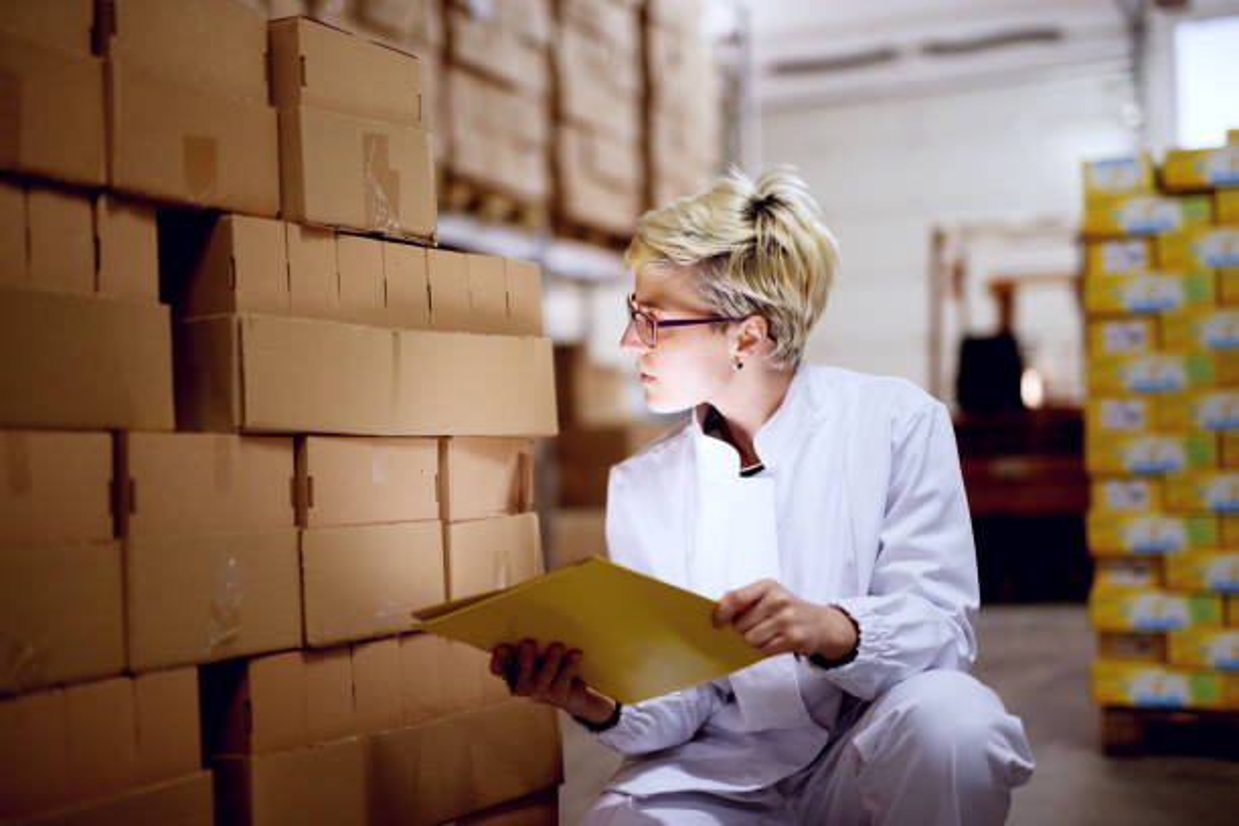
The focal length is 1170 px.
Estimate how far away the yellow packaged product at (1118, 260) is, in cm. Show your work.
Edges: (1083, 260), (1153, 252)
Actual span ≈ 19.8 cm
Apparent span = √((1153 - 1083)² + (260 - 252)²) = 70 px
Distance from the camera = focal length · actual span / apparent span = 1170 · 19.8 / 70 = 330.9 cm
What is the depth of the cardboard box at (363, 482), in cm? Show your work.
Edges: (304, 482), (439, 482)
Actual span ≈ 20.3 cm
Apparent span = 439 - 304 = 135 px
Distance from the camera = focal length · actual span / apparent span = 1170 · 20.3 / 135 = 175.9 cm
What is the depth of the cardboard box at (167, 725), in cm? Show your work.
Edges: (164, 670), (171, 776)
Actual span ≈ 13.8 cm
Apparent span = √((171 - 164)² + (776 - 670)²) = 106 px
Distance from the camera = focal length · actual span / apparent span = 1170 · 13.8 / 106 = 152.3 cm
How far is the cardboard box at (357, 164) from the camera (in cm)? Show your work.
Edges: (280, 170), (434, 170)
Actual span ≈ 23.5 cm
Apparent span = 434 - 280 = 154 px
Distance from the camera = focal length · actual span / apparent span = 1170 · 23.5 / 154 = 178.5 cm
